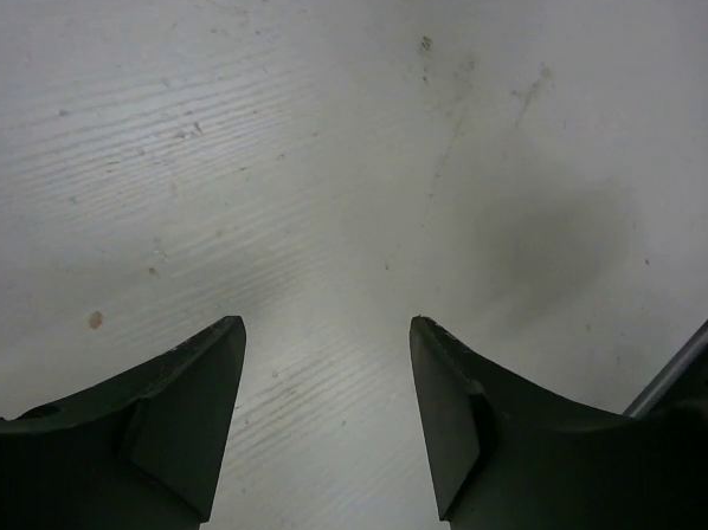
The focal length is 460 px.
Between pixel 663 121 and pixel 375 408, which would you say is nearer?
pixel 375 408

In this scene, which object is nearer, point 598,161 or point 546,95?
point 546,95

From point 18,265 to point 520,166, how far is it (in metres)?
0.251

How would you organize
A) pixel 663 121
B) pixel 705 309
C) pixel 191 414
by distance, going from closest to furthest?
pixel 191 414 → pixel 663 121 → pixel 705 309

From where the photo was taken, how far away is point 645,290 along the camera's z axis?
1.156ft

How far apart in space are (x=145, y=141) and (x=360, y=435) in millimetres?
152

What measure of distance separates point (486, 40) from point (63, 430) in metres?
0.276

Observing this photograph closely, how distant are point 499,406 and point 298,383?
5.10 inches

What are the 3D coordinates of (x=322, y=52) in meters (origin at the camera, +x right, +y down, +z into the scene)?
(-0.014, -0.094, 0.205)

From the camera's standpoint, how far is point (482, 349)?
0.253 m

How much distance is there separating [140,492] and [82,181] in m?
0.116

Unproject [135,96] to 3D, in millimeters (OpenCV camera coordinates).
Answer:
(-78, -60, 162)

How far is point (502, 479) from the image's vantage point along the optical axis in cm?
6.6

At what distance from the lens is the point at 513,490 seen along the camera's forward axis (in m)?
0.062

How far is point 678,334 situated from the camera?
0.380 m

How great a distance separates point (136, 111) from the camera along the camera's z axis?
0.162 meters

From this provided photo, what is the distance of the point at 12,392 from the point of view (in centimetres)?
13.8

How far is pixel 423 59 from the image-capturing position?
236 millimetres

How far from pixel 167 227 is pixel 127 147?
0.101 ft

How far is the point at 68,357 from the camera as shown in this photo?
0.482ft

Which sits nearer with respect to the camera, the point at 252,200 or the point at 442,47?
the point at 252,200

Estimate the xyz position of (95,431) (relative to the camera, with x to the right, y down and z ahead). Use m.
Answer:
(-0.036, 0.023, 0.062)

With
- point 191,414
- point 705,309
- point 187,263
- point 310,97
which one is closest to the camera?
point 191,414
